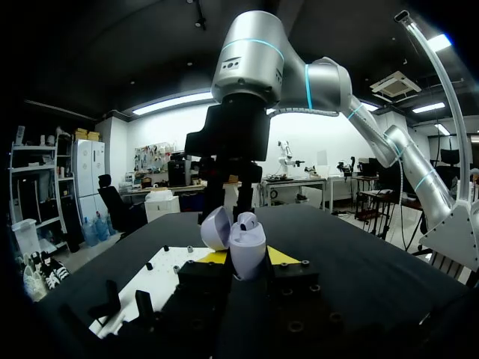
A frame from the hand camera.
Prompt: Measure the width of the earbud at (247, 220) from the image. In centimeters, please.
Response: roughly 1.4 cm

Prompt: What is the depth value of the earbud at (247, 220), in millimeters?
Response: 111 mm from the camera.

